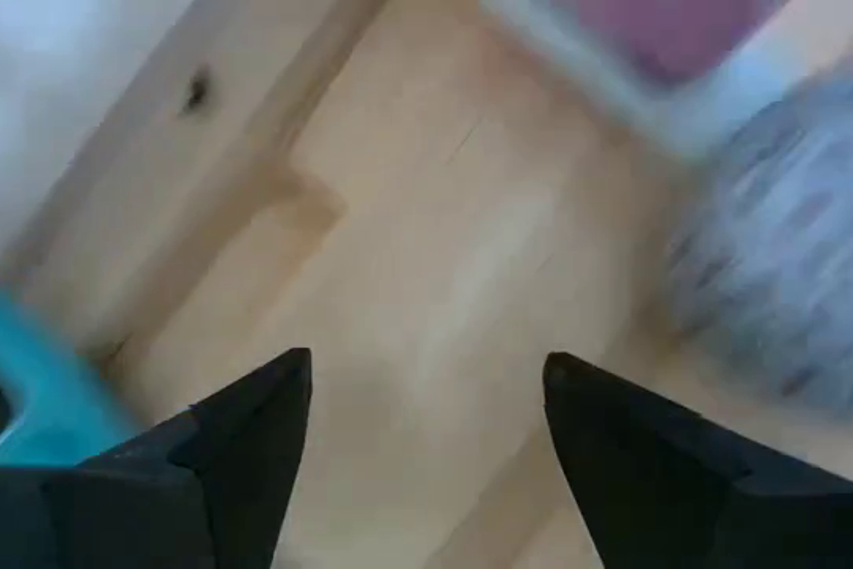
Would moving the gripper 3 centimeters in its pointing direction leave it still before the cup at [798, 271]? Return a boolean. False
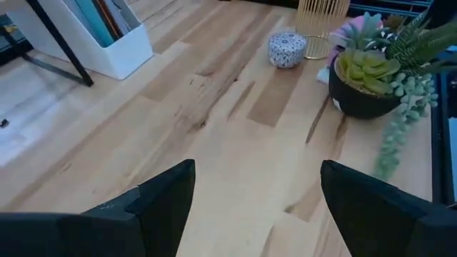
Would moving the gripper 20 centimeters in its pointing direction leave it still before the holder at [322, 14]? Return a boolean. True
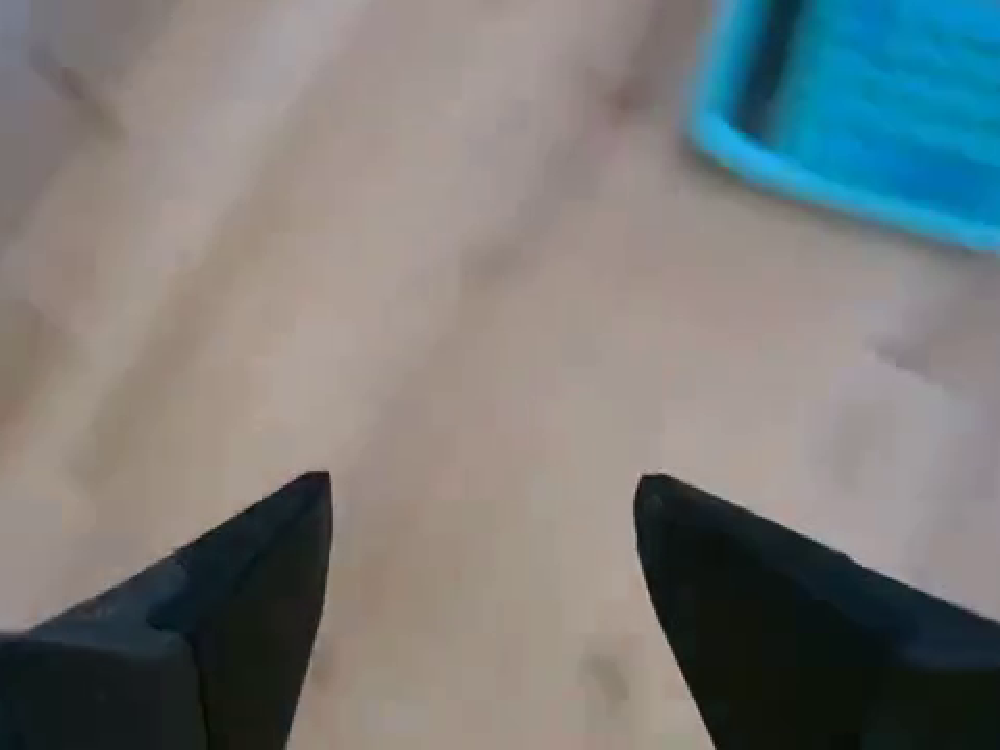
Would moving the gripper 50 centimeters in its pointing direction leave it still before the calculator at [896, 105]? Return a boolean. False
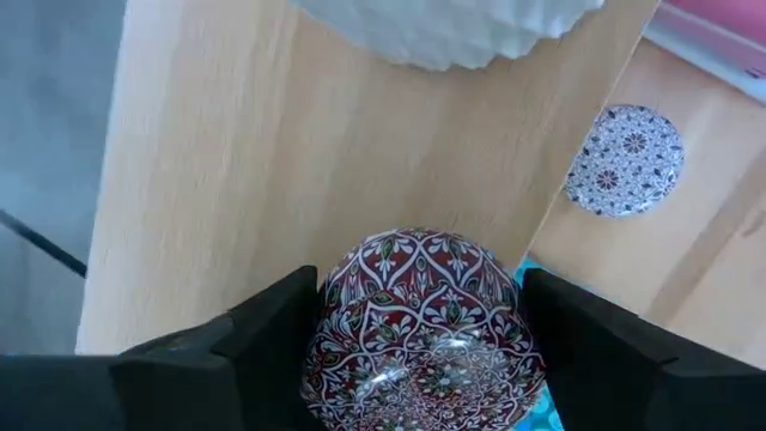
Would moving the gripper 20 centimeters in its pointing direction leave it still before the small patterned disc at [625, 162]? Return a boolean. False
